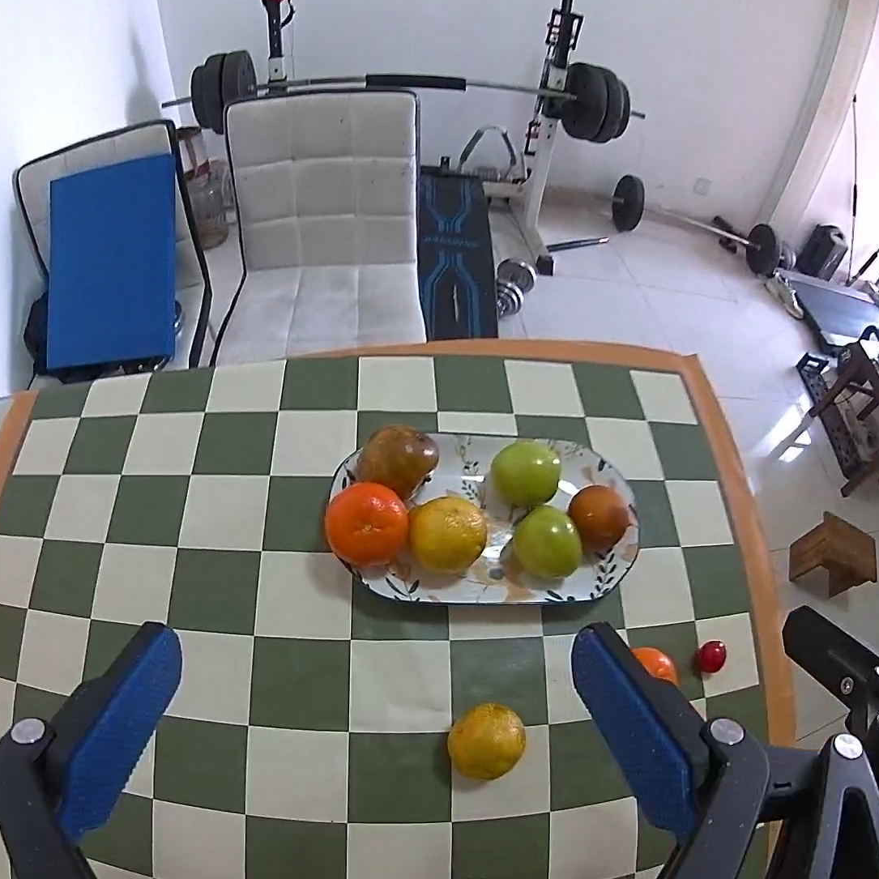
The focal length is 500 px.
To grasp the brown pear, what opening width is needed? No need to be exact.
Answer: 2 inches.
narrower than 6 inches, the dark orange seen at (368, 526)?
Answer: Yes.
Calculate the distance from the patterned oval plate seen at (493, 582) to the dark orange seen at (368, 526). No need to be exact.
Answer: 5 inches.
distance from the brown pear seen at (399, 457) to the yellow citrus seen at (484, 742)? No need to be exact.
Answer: 9 inches.
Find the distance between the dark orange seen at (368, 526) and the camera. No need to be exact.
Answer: 15 inches.
